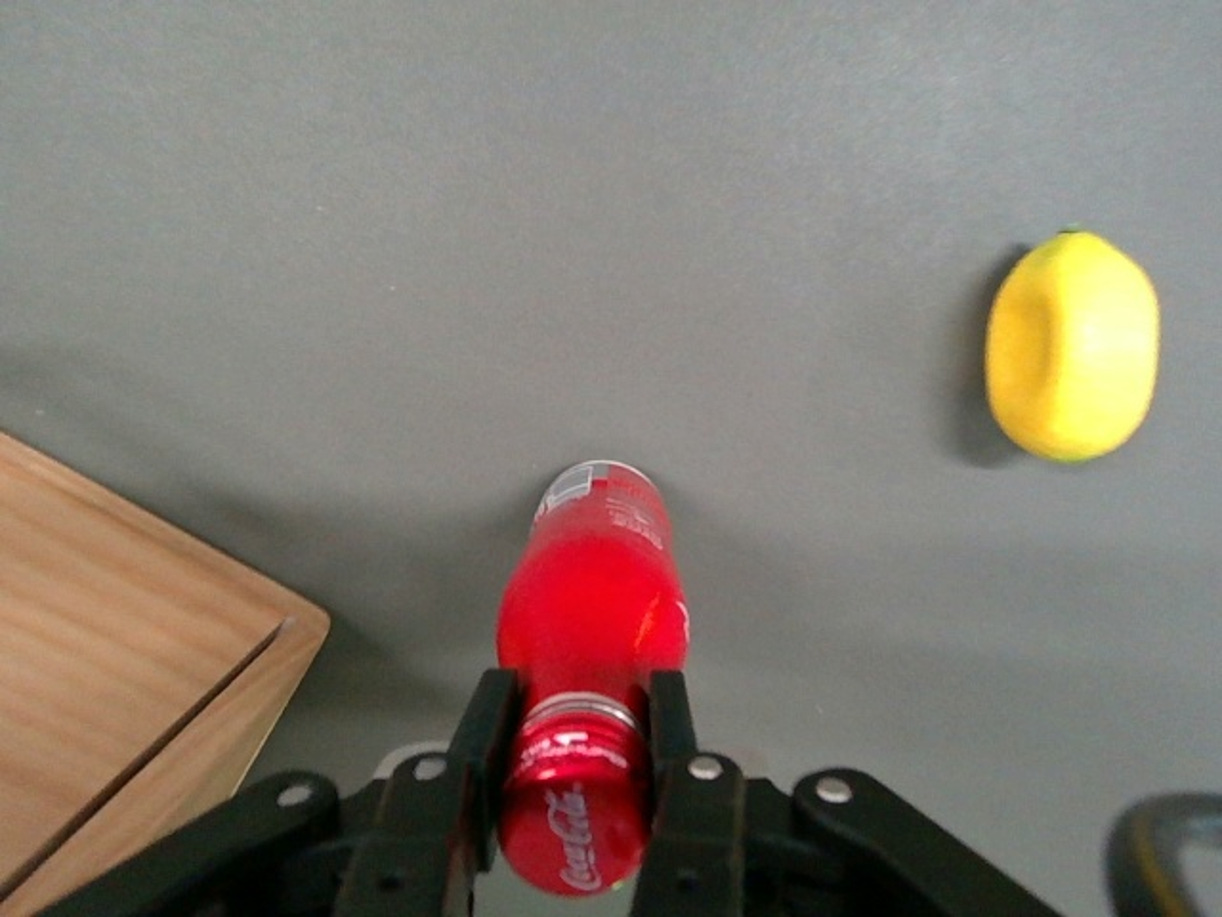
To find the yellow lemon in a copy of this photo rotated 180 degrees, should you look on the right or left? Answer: left
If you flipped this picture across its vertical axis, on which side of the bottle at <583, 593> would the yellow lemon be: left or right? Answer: left
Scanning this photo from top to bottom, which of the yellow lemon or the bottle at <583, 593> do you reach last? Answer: the bottle
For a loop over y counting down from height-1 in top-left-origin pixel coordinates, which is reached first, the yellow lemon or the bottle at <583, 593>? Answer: the bottle
